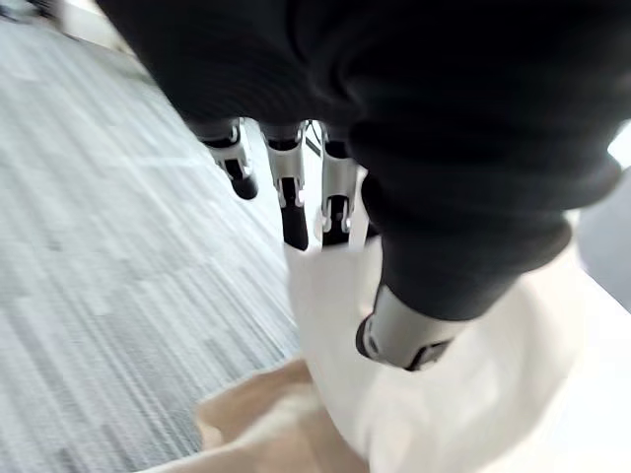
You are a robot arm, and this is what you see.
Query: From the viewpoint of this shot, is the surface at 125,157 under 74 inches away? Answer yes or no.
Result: Yes
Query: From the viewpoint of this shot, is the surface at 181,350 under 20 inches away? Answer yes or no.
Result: No
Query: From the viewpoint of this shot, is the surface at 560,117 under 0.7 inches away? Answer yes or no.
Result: No
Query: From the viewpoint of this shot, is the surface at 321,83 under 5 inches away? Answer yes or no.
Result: Yes
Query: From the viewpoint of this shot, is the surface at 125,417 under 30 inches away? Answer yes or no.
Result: Yes
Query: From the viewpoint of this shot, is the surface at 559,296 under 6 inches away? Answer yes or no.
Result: No
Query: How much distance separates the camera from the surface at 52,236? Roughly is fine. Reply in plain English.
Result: The picture puts the surface at 52,236 at a depth of 27 inches.
